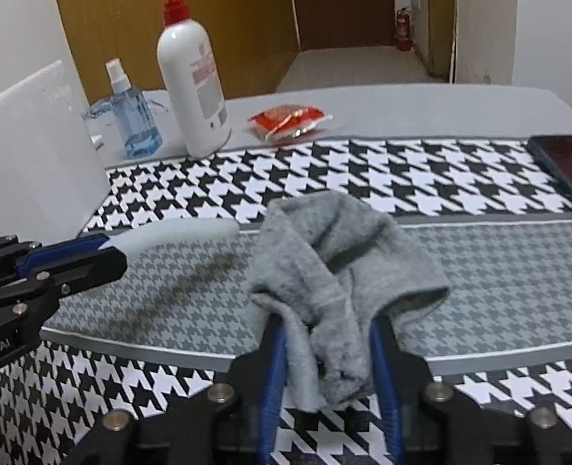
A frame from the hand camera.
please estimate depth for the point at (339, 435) The point at (339, 435) lies at roughly 14.8 centimeters from the camera.
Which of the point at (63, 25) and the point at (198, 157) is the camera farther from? In terms of distance to the camera, between the point at (63, 25) and the point at (198, 157) the larger belongs to the point at (63, 25).
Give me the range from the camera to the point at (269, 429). The point at (269, 429) has a depth from the camera of 7.4 centimeters.
